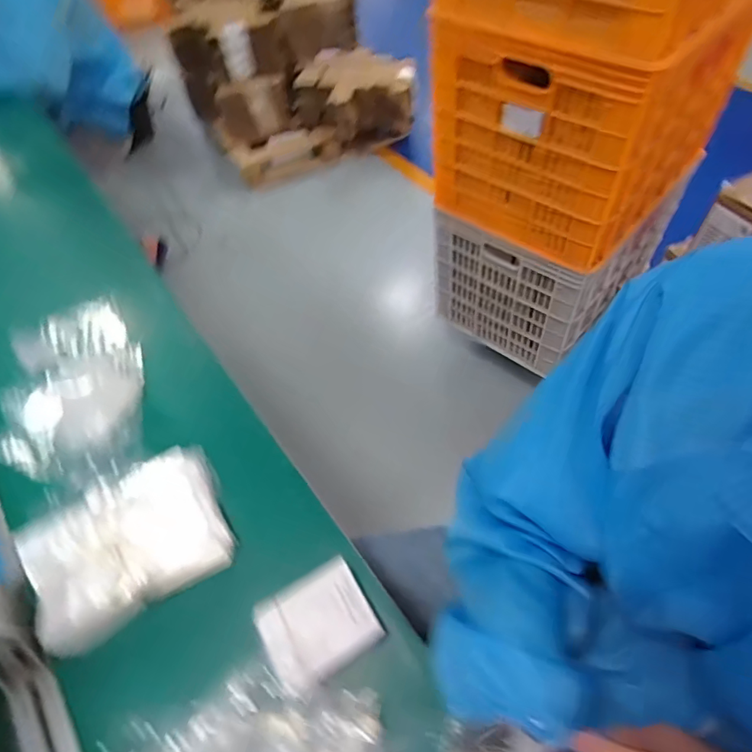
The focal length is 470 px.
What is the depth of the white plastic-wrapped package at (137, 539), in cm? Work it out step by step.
Opposite edges: (35, 637), (227, 522)
True span ≈ 23.7 cm
Span in pixels = √((227 − 35)² + (637 − 522)²) = 224 px
Depth = focal length × true span ÷ span in pixels = 470 × 23.7 ÷ 224 = 49.7 cm
